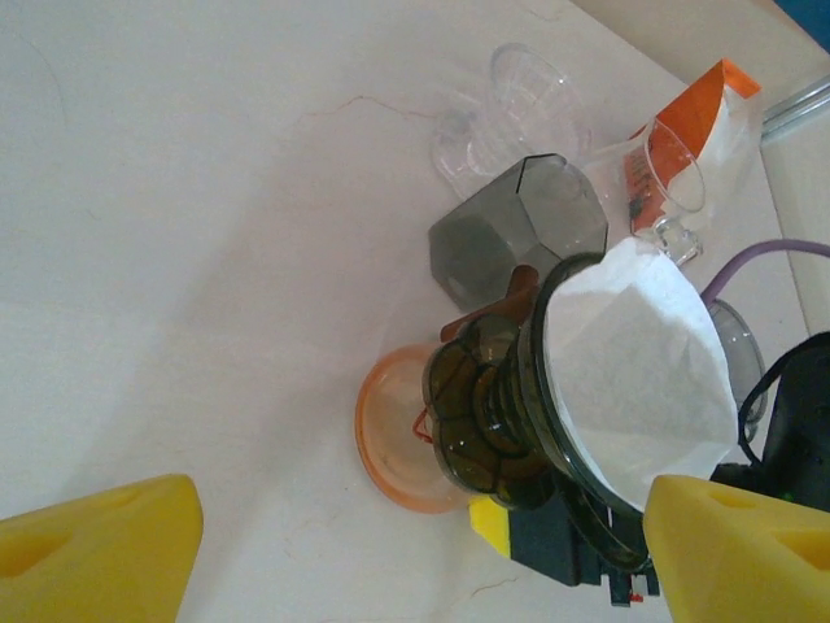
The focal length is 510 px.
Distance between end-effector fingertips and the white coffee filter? Around 4.7in
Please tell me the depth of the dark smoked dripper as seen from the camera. Around 8.9in
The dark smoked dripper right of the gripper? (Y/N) Y
